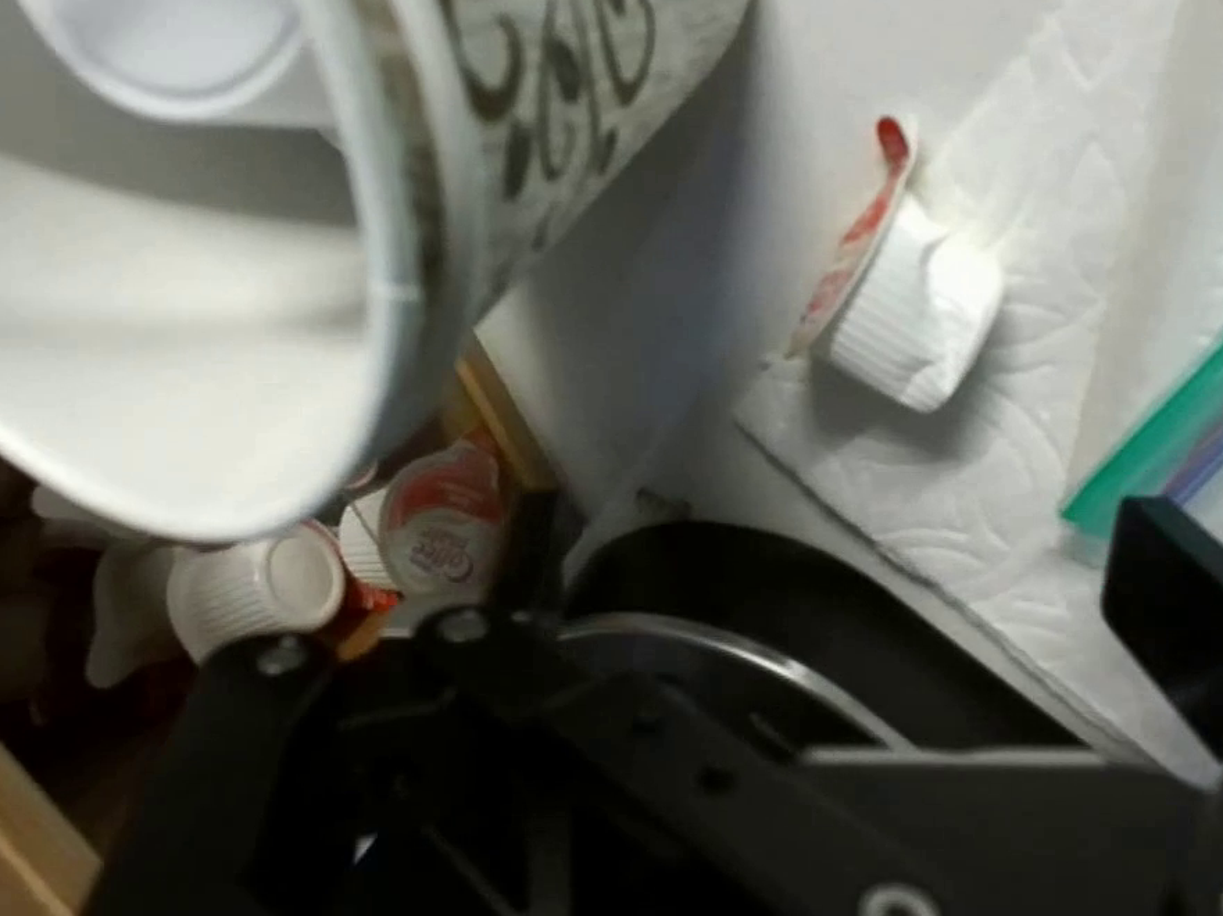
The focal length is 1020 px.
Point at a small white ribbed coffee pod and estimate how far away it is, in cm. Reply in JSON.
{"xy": [260, 587], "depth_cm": 23.5}
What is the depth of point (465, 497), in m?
0.24
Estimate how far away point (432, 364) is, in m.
0.09
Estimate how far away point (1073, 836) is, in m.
0.09
